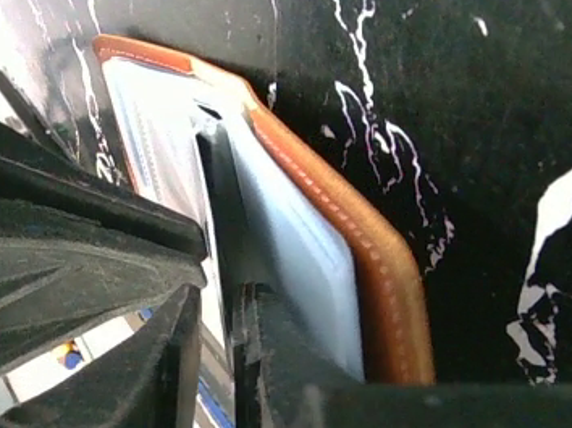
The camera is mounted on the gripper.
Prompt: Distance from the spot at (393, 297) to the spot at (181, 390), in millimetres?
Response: 38 millimetres

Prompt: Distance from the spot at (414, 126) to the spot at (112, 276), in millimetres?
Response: 96 millimetres

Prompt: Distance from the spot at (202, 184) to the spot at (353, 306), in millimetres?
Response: 56 millimetres

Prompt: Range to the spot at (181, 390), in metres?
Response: 0.100 metres

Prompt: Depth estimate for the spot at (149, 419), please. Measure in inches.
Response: 2.7 inches

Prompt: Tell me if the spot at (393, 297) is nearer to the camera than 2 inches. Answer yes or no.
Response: no

